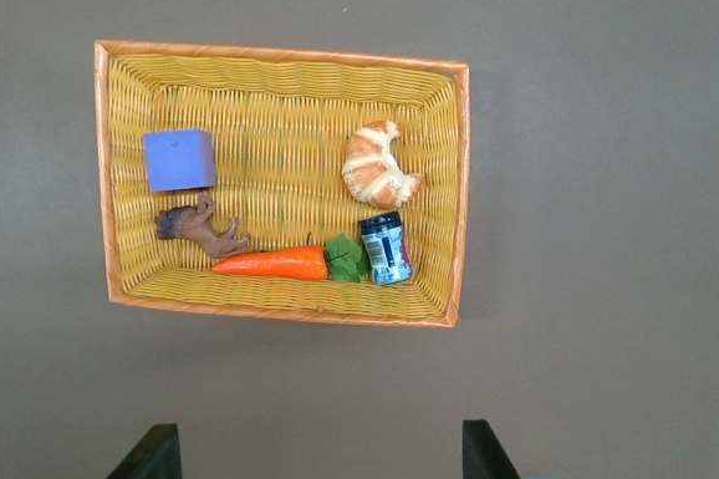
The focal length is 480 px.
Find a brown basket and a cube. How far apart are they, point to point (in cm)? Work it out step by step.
Brown basket: at (281, 111), depth: about 57.0 cm
Cube: at (179, 157), depth: about 51.8 cm
Difference in the image plane: about 12.1 cm
Depth difference = 57.0 - 51.8 = 5.2 cm
Total distance = sqrt(difference in the image plane^2 + depth difference^2) = sqrt(12.1^2 + 5.2^2) = 13.2 cm
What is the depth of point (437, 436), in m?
0.628
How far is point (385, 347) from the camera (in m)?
0.612
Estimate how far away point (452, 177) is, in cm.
53.7
